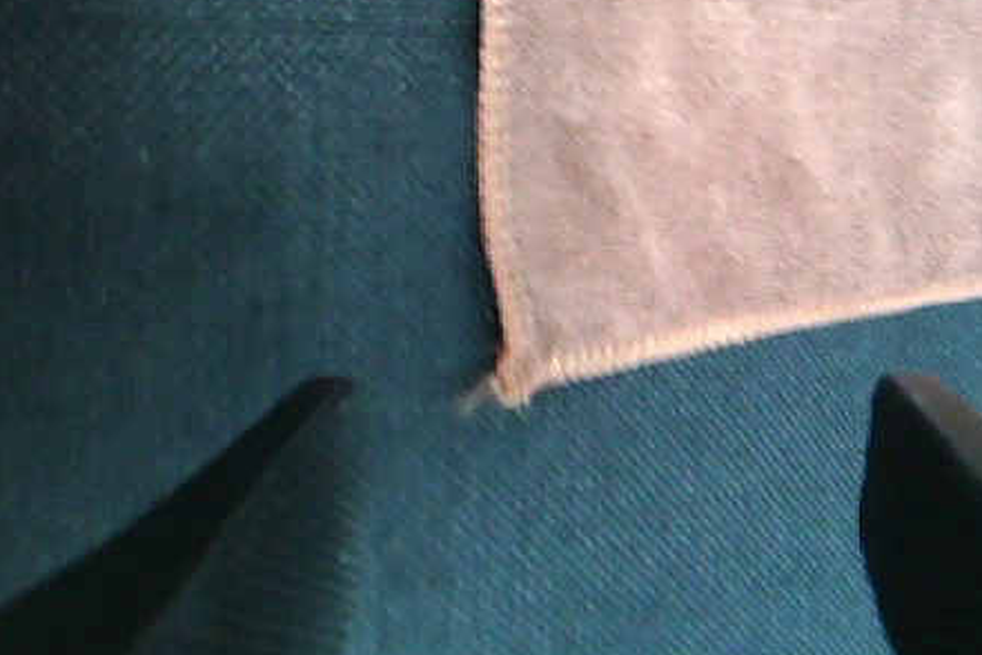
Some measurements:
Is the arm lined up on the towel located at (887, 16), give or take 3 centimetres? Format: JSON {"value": false}
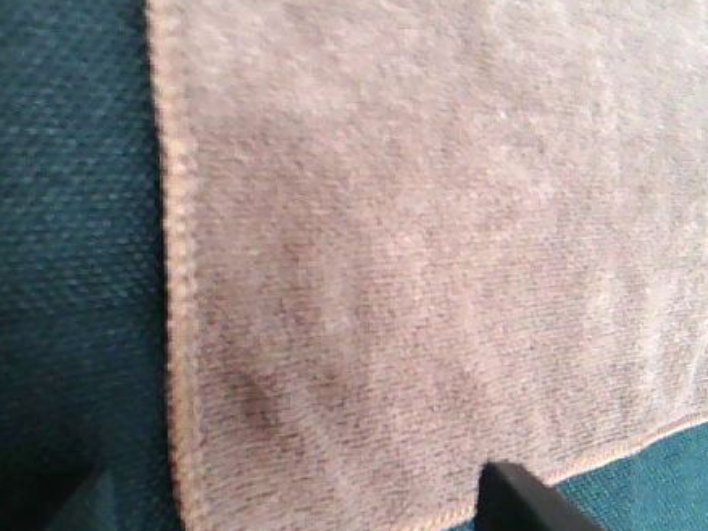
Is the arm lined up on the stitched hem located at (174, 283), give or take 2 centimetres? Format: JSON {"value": false}
